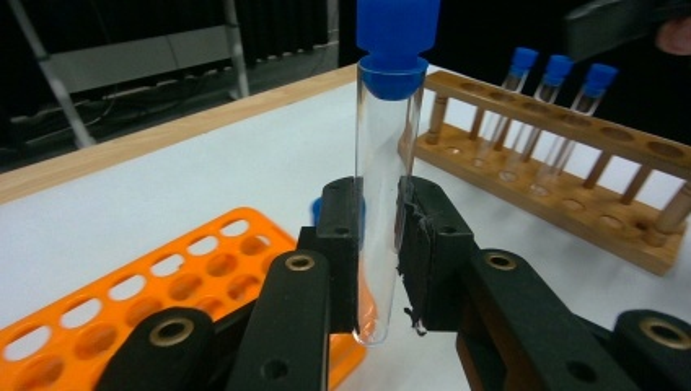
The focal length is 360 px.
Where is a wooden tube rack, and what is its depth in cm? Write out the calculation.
Position in the image: (636, 232)
Opposite edges: (537, 214), (569, 112)
Size in the image = √((569 − 537)² + (214 − 112)²) = 107 px
Real size ≈ 8.9 cm
Distance = focal length × real size / size in the image = 360 × 8.9 / 107 = 29.9 cm
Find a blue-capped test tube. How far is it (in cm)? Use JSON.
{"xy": [600, 75], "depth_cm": 25.4}
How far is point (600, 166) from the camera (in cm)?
30.8
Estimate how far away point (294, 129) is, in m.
0.426
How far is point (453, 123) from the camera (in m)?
0.452
